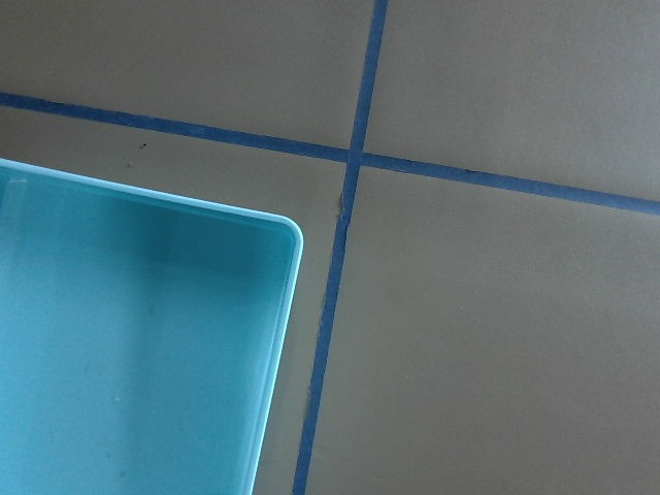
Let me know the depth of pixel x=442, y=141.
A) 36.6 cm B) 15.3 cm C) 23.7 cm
A)

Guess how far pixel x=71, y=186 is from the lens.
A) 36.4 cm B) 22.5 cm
A)

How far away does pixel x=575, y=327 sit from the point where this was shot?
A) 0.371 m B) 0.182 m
A)

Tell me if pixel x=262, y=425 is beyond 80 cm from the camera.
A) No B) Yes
A)

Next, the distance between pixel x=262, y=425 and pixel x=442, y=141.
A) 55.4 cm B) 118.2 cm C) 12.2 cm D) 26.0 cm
D)

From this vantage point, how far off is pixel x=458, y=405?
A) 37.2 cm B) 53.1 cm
A)

